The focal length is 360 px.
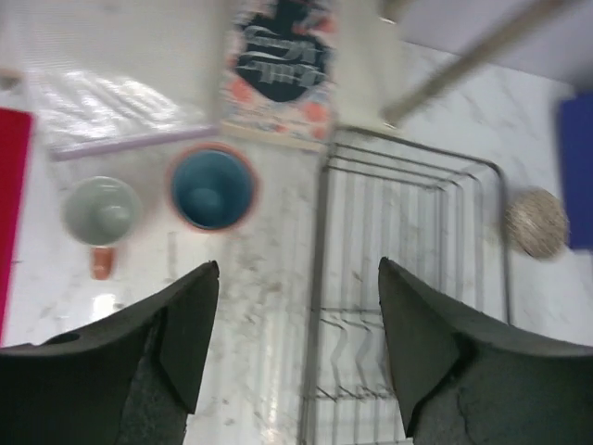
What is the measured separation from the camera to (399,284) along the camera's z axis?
0.114 meters

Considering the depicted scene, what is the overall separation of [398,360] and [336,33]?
43.9 cm

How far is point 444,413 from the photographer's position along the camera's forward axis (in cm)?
7.9

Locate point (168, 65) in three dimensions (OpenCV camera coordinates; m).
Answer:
(-0.146, -0.174, 0.394)

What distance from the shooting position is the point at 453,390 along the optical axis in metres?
0.075

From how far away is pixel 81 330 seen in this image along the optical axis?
3.19 inches

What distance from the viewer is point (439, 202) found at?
0.583 meters

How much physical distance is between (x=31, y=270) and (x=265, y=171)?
11.36 inches

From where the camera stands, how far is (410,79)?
59.6 centimetres

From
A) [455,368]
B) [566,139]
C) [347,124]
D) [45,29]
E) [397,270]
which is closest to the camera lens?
[455,368]

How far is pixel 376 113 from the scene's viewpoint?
0.485 meters

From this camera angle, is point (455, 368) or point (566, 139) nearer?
point (455, 368)

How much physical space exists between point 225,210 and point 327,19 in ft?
0.884

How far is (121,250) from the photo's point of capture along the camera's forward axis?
16.40 inches

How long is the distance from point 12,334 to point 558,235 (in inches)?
29.93

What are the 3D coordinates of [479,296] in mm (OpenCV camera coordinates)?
(288, 117, 585)

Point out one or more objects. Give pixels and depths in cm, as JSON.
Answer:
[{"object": "cup", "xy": [211, 188], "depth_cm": 44.6}]
